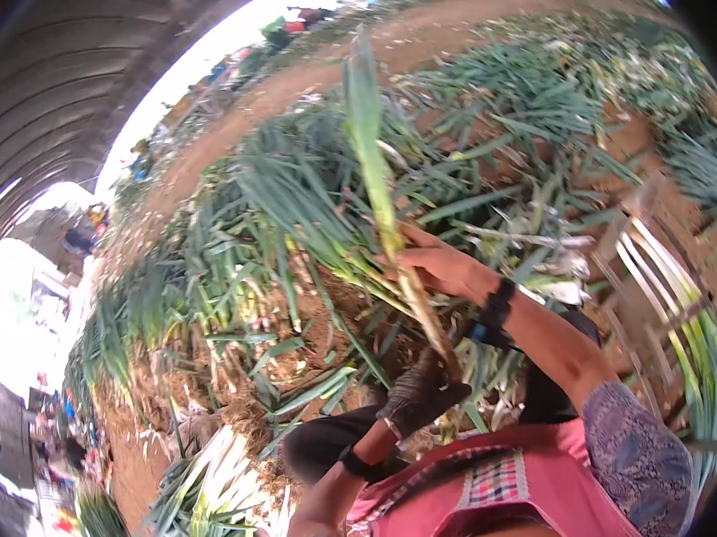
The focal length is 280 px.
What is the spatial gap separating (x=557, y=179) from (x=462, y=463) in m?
0.961

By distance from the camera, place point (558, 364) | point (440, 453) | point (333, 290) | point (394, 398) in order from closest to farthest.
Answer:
point (558, 364), point (394, 398), point (440, 453), point (333, 290)

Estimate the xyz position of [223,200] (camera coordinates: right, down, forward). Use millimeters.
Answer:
(-655, -336, 1200)

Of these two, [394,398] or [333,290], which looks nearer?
[394,398]

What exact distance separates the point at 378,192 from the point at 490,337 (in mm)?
264

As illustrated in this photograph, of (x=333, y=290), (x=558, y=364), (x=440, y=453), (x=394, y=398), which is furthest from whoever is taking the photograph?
(x=333, y=290)

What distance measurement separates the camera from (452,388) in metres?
0.329

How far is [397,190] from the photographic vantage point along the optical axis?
0.939m

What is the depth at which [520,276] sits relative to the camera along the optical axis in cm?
65.9

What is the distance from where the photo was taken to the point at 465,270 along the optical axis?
1.081 ft

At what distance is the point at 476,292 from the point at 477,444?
26.7 centimetres

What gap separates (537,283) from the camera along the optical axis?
63.8 centimetres

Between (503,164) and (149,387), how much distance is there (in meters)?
2.043

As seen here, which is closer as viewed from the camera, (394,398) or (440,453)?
(394,398)

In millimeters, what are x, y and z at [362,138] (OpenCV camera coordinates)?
(8, -219, 427)

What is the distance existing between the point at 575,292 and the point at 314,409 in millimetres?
897

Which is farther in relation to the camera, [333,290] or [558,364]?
[333,290]

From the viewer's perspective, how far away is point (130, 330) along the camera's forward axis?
4.132 ft

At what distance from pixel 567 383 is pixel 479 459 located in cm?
18.7

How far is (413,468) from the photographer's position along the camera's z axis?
1.157ft

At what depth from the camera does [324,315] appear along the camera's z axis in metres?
0.966

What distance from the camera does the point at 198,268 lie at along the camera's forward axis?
1.129m

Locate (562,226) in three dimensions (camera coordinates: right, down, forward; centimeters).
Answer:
(64.2, -13.9, 68.4)
